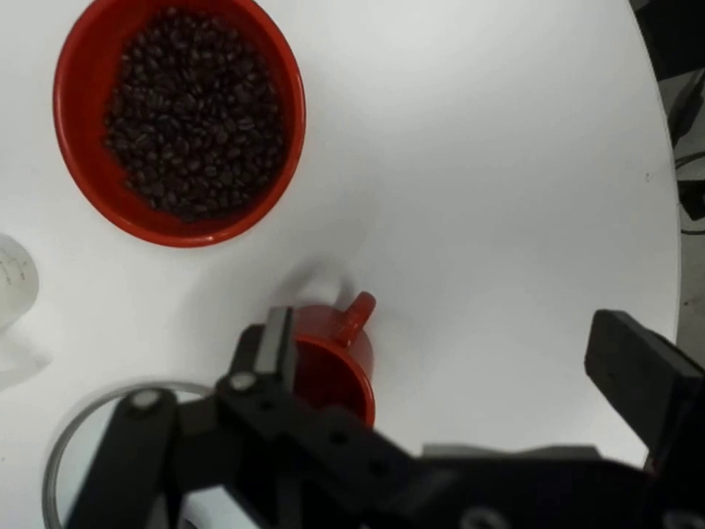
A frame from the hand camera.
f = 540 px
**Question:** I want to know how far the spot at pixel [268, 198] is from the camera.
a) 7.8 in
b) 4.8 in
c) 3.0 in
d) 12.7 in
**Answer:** d)

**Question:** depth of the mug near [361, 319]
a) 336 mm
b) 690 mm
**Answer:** a)

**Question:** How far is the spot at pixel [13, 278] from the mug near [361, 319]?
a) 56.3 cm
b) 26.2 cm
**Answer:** b)

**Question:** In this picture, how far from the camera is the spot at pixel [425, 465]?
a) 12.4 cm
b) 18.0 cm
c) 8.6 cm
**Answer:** c)

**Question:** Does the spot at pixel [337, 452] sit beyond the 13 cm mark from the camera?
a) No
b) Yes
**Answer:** a)

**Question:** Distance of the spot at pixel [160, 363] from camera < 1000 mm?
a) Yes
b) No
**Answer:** a)

